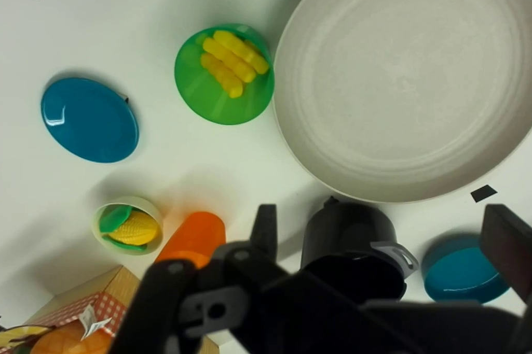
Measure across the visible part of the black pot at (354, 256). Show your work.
Actual span ~ 12.0 cm
Opposite edges: (310, 219), (403, 280)
Span in pixels = sqrt((403 - 310)**2 + (280 - 219)**2) = 111 px
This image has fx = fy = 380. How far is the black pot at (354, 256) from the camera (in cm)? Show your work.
Distance = focal length * actual span / span in pixels = 380 * 12.0 / 111 = 41.1 cm
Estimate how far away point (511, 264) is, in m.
0.14
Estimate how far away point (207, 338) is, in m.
0.58
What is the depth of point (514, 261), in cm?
13.5
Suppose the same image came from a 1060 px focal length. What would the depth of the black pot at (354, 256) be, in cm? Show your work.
Distance = focal length * actual span / span in pixels = 1060 * 12.0 / 111 = 114.6 cm
